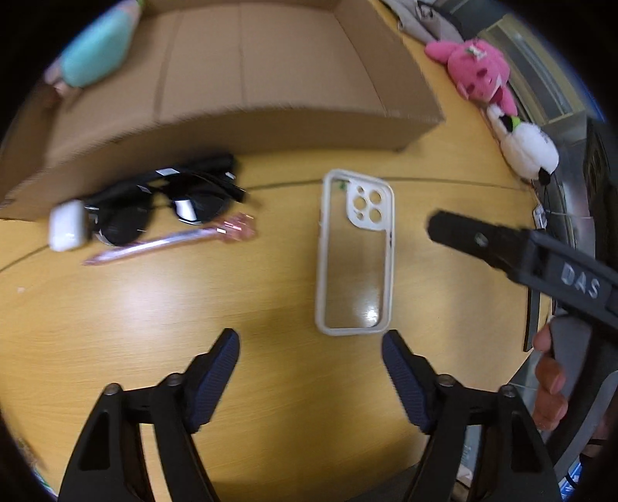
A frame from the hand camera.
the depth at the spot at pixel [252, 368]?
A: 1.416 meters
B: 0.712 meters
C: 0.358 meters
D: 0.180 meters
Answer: D
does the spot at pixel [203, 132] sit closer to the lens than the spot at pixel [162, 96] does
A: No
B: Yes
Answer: B
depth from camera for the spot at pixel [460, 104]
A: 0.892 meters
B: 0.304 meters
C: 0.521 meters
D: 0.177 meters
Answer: B
